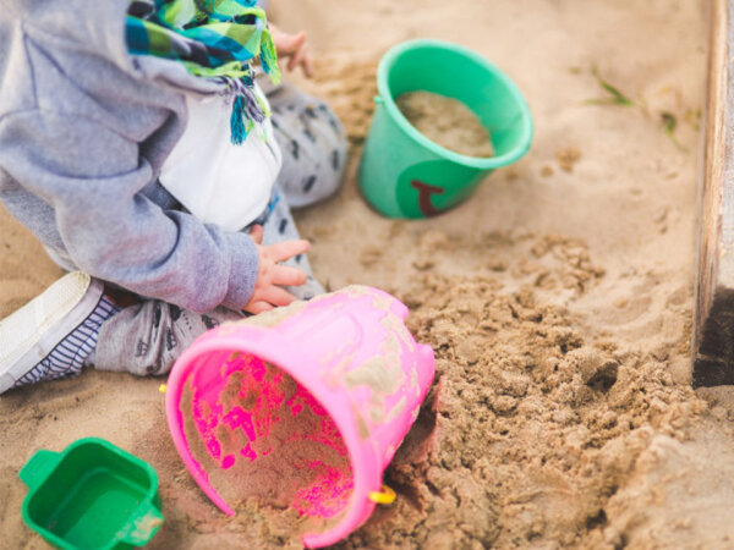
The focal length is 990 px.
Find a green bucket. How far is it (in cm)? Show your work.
Location: (422, 159)
Opposite edges: (381, 212), (485, 59)
Size in the image = √((485 - 381)² + (212 - 59)²) = 185 px
Physical size ≈ 19.3 cm
Distance = focal length × physical size / size in the image = 990 × 19.3 / 185 = 103.3 cm
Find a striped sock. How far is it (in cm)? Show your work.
Location: (71, 347)
Opposite edges: (14, 386), (115, 306)
Size in the image = √((115 - 14)² + (386 - 306)²) = 129 px
Physical size ≈ 11.5 cm
Distance = focal length × physical size / size in the image = 990 × 11.5 / 129 = 88.3 cm
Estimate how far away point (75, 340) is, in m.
0.878
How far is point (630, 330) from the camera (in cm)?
91.6
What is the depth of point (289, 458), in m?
0.851
